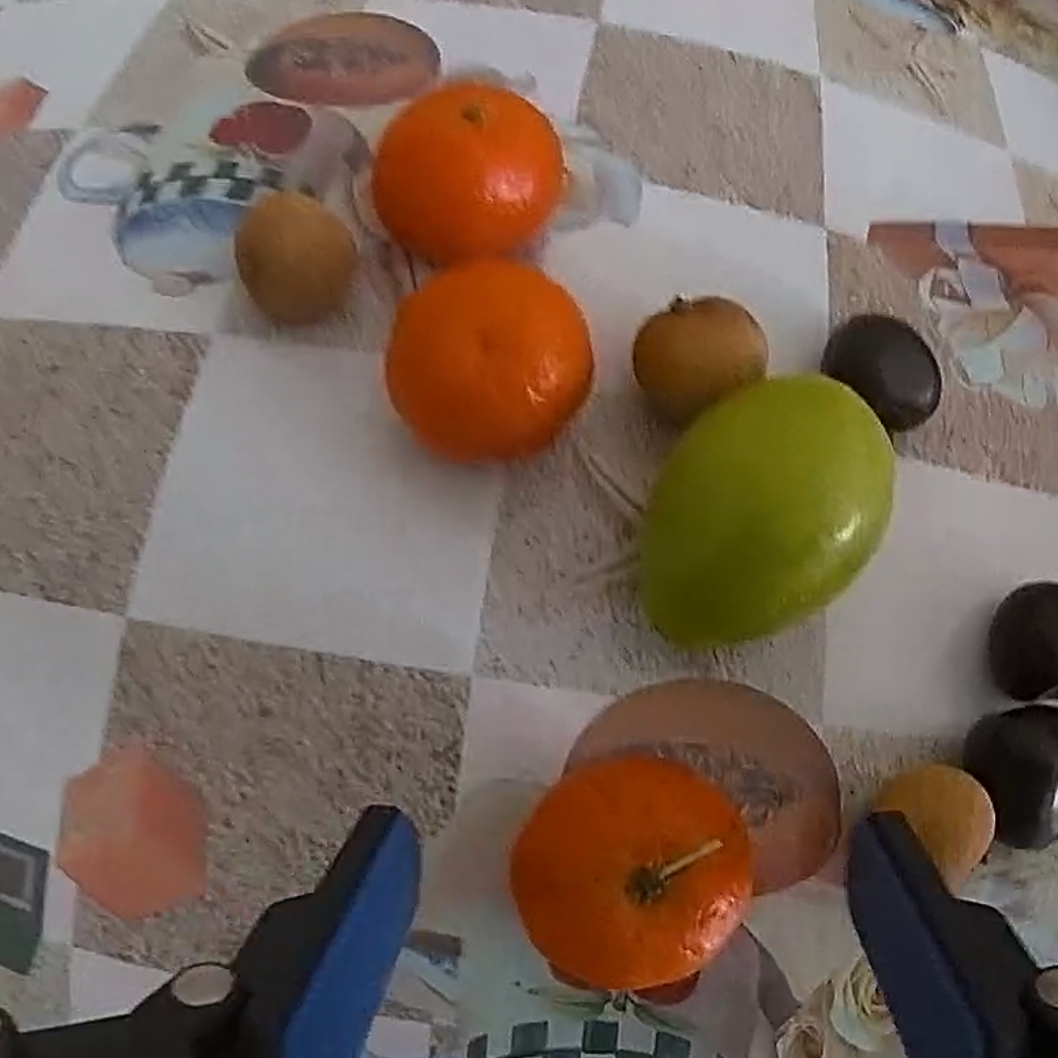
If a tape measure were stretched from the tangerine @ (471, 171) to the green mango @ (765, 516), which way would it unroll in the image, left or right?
right
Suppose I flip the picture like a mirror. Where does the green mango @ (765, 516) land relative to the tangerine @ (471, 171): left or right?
left
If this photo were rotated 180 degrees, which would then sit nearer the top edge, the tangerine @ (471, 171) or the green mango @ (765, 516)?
the green mango
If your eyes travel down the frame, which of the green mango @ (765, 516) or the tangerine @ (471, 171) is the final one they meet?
the green mango
